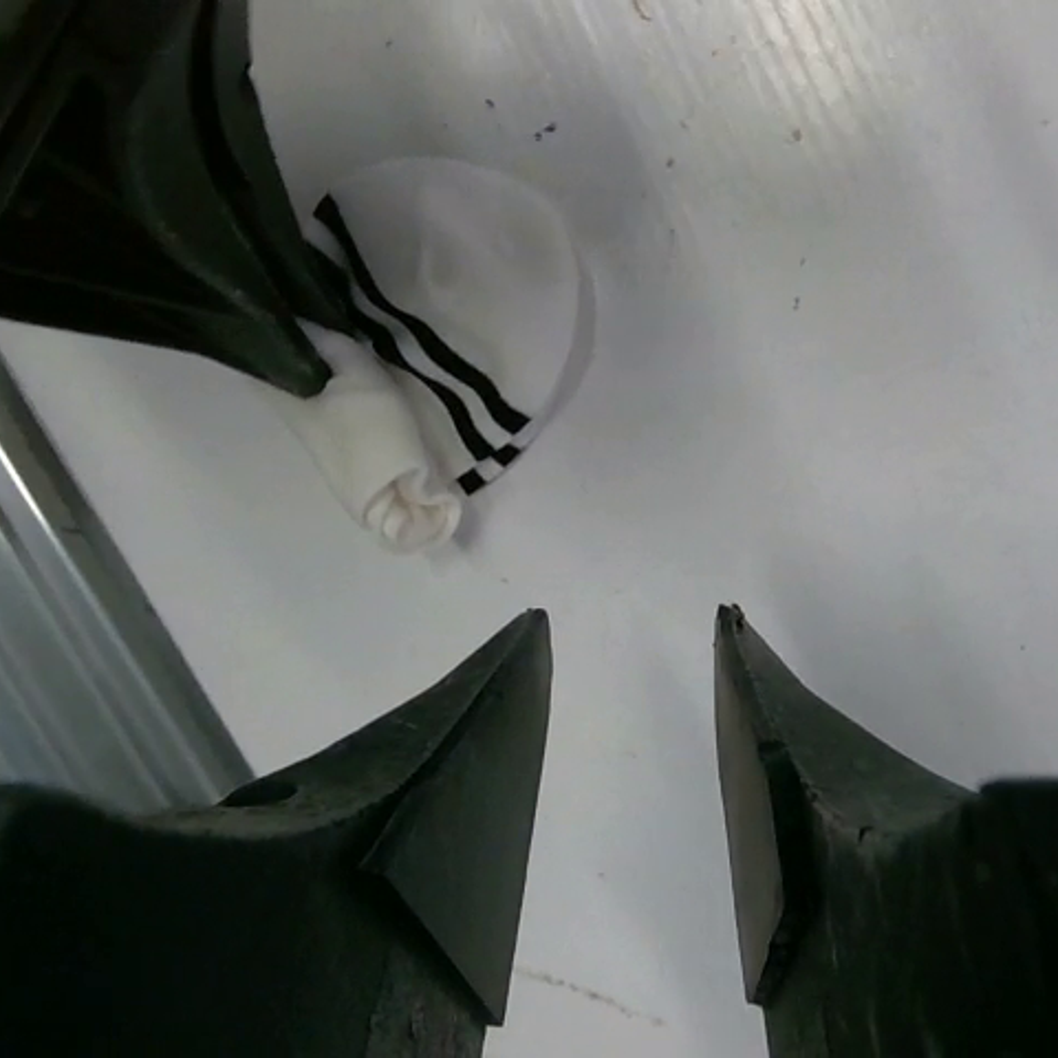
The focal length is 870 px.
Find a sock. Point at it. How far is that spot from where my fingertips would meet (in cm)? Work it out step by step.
Where the fingertips would meet: at (628, 632), depth: about 14.9 cm
Sock: at (457, 309), depth: about 23.3 cm
Forward = object depth - fingertip depth = 23.3 - 14.9 = 8.4 cm
Right of the fingertips: about -4.9 cm
Down from the fingertips: about -7.6 cm
Distance = sqrt(forward^2 + right^2 + down^2) = sqrt(8.4^2 + (-4.9)^2 + (-7.6)^2) = 12.3 cm
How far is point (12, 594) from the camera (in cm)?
27.8
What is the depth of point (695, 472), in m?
0.232
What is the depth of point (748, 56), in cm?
20.7
